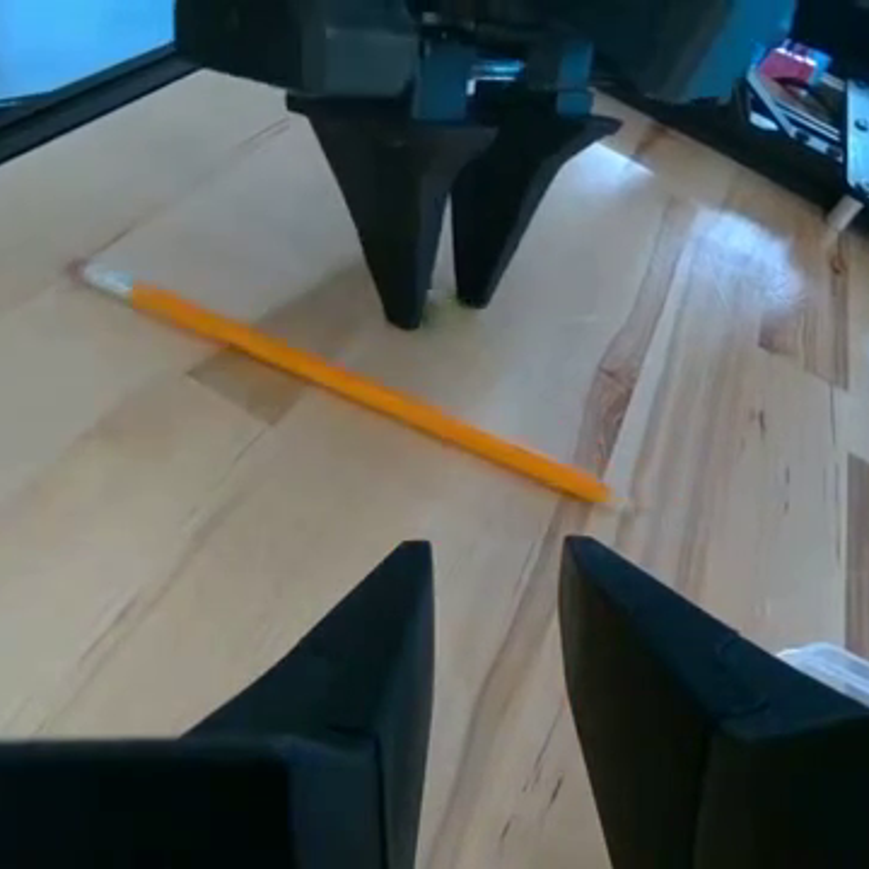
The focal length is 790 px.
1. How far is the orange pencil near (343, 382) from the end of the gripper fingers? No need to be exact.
approximately 142 mm
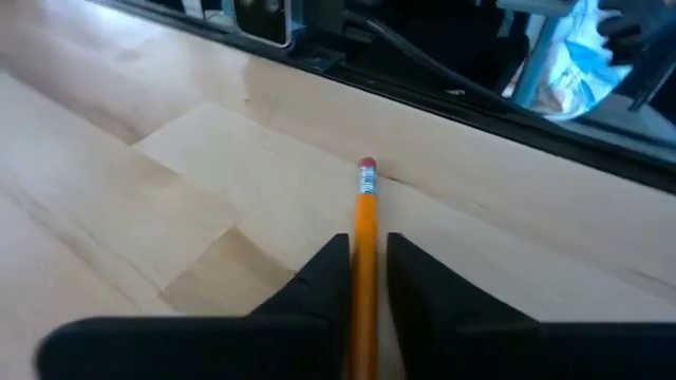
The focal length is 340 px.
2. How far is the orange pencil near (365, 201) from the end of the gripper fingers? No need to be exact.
approximately 18 mm
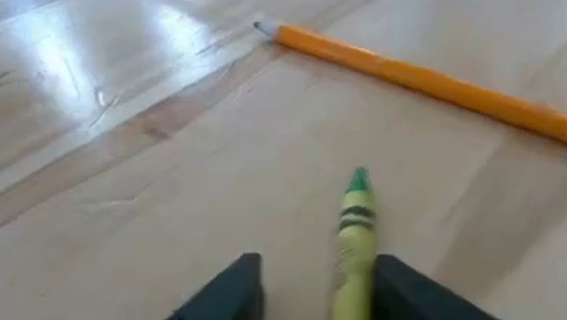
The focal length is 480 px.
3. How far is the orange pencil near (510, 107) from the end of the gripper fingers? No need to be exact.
approximately 84 mm
